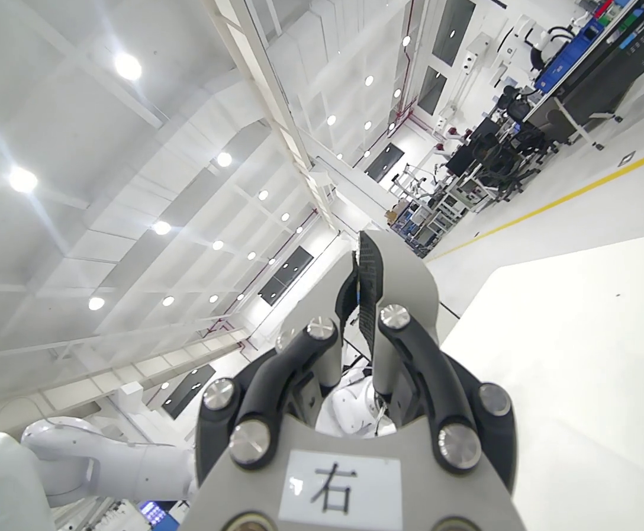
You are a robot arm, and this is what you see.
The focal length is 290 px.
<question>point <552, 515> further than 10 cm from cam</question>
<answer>Yes.</answer>
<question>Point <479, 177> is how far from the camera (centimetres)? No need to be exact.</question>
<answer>Point <479, 177> sits about 464 cm away.</answer>
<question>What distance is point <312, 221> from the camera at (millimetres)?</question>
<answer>7076 mm.</answer>
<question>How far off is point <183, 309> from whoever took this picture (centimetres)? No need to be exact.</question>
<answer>604 cm from the camera.</answer>
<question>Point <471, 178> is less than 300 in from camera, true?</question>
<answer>Yes.</answer>
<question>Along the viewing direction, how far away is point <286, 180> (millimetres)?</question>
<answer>5851 mm from the camera.</answer>
